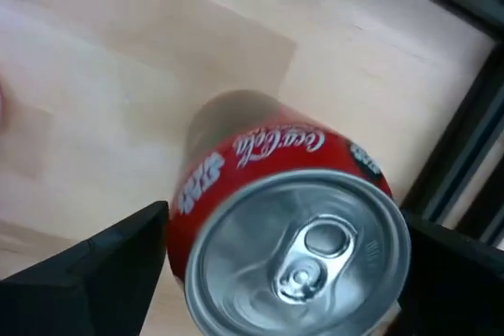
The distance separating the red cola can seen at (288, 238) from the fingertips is 3.2cm.
